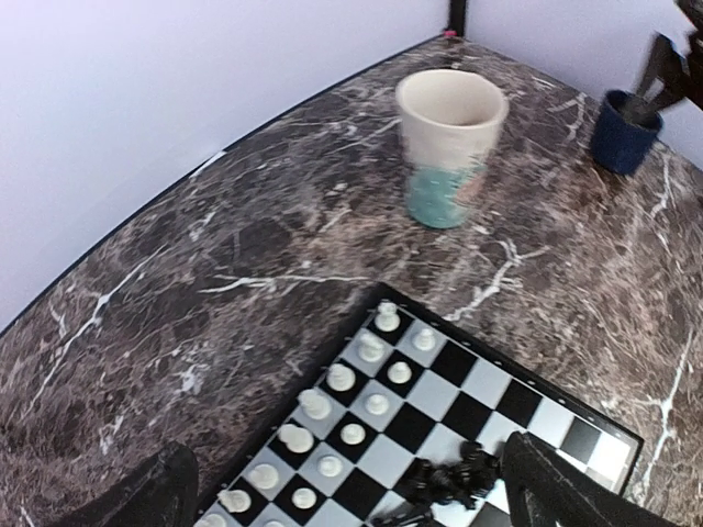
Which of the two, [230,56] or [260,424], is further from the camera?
[230,56]

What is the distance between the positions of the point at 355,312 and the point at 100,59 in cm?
38.8

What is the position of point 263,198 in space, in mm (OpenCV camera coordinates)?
(-92, -78, 430)

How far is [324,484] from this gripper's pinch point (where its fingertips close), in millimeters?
188

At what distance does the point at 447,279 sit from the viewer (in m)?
0.348

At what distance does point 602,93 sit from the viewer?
1.733 ft

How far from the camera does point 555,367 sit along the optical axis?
11.33 inches

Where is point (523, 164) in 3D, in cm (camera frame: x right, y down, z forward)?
(22.5, -12.5, 42.1)

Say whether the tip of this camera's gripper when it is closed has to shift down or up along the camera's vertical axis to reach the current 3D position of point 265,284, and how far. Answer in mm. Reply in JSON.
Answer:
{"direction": "up", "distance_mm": 34}

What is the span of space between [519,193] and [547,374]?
21.0 centimetres

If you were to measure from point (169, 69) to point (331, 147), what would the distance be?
230 mm

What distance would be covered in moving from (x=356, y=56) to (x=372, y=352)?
1.690 ft

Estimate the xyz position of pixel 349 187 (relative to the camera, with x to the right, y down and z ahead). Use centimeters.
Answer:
(0.9, -8.9, 42.5)

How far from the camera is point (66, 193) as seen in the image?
1.237 ft

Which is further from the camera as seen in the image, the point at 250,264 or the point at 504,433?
the point at 250,264

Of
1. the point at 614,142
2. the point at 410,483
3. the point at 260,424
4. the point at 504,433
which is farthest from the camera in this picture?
the point at 614,142

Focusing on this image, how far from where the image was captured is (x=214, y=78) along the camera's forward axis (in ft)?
1.433

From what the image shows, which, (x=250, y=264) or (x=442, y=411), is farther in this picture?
(x=250, y=264)

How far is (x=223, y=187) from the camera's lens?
0.448 meters

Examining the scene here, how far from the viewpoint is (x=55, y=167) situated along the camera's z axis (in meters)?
0.348

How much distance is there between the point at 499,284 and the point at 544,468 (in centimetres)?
28.8

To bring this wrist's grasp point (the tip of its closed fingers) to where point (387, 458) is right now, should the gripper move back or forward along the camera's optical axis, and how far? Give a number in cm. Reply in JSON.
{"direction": "forward", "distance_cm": 16.0}

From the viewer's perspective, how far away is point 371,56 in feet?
1.975

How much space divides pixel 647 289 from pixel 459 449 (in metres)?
0.271

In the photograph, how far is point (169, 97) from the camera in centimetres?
40.9

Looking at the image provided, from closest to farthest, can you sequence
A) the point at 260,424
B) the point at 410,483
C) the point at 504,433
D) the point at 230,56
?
the point at 410,483 → the point at 504,433 → the point at 260,424 → the point at 230,56

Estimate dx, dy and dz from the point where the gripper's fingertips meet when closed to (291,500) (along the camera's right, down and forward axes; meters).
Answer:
(-0.040, 0.120, 0.149)
